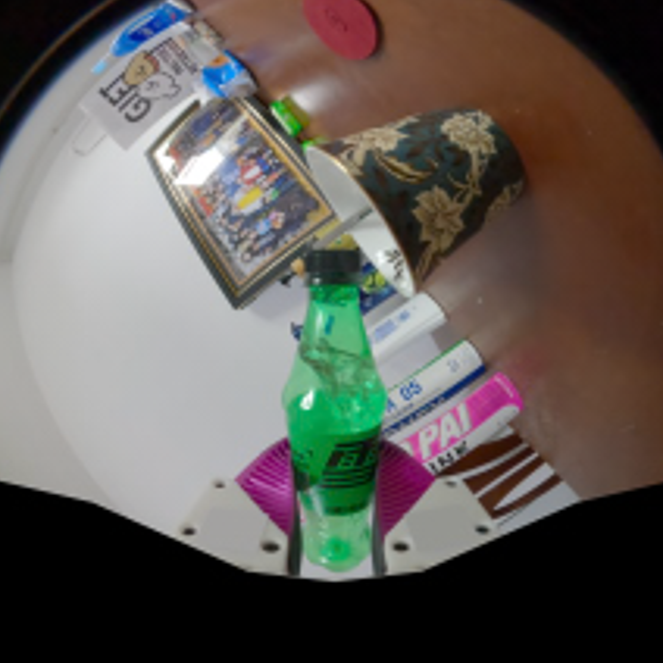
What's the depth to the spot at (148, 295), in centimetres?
67.5 centimetres
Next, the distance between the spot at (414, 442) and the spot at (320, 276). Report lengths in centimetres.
29.4 centimetres
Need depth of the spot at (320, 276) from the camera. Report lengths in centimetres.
10.5 centimetres
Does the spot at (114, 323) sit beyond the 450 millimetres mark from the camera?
yes
